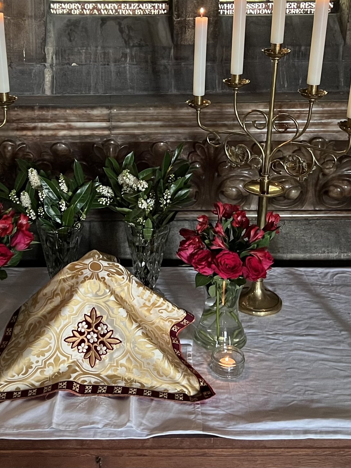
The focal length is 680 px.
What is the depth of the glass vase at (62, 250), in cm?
162.0
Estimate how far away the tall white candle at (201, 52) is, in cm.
149.4
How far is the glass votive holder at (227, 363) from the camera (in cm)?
139.0
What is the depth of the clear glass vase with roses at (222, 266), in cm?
141.4
